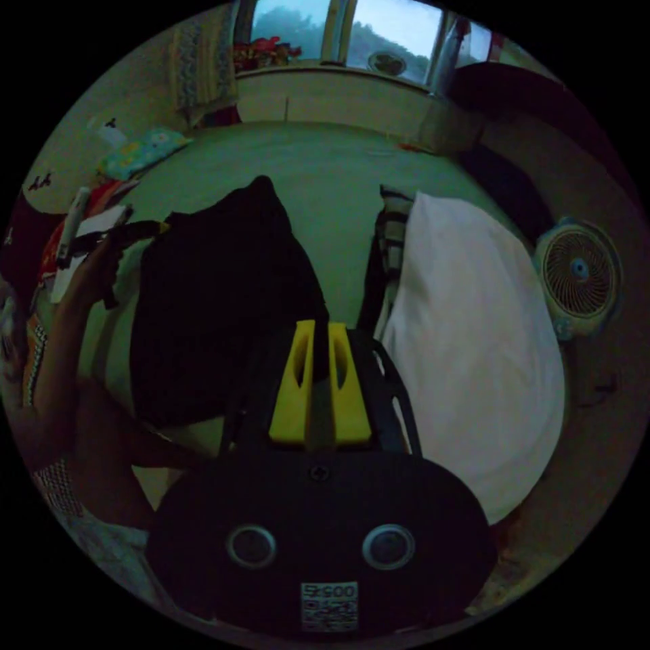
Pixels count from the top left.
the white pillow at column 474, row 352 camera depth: 17.5 centimetres
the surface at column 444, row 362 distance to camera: 17.5 centimetres
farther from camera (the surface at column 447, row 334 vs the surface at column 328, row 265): the surface at column 328, row 265
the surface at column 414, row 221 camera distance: 21.6 centimetres
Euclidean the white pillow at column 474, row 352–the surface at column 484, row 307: 5.7 centimetres
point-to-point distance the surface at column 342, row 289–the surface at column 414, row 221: 17.1 centimetres
